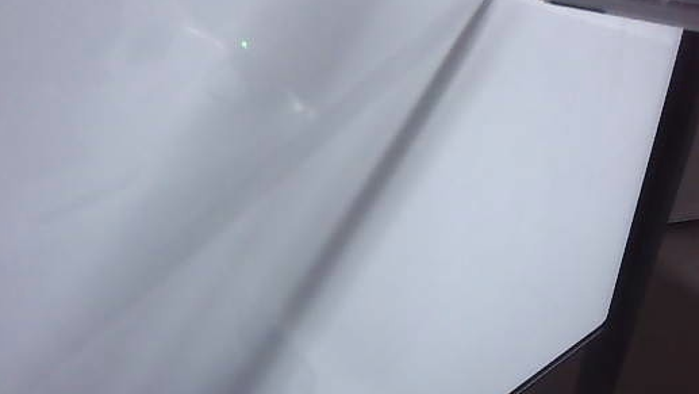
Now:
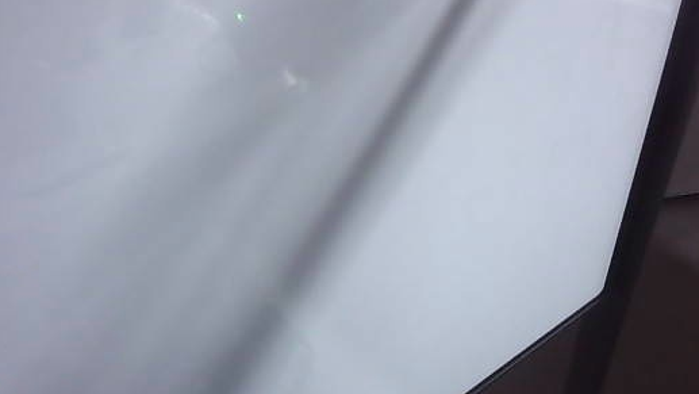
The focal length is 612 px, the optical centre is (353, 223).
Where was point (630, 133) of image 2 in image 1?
[633, 160]
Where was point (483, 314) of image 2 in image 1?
[486, 341]
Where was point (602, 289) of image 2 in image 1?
[603, 321]
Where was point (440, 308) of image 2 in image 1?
[443, 334]
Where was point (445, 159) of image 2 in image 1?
[449, 185]
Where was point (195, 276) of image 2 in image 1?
[198, 301]
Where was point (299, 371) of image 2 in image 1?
out of view
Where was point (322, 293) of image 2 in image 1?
[325, 318]
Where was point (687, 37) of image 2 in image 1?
[689, 66]
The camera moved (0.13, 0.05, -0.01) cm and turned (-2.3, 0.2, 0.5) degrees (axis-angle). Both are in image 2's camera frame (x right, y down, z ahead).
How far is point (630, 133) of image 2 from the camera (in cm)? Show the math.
Match in image 1: (633, 160)
Lens distortion: small
Without the rotation = (633, 160) rotated by (2.3, -0.2, -0.5) degrees = (631, 133)
Disparity in x = 631 - 630 = 1 px, too small to triangulate
Depth by eye: about 51.0 cm
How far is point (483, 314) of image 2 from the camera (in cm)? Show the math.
Match in image 1: (486, 341)
Lens distortion: small
Without the rotation = (486, 341) rotated by (2.3, -0.2, -0.5) degrees = (484, 314)
Disparity in x = 484 - 483 = 1 px, too small to triangulate
Depth by eye: about 51.9 cm
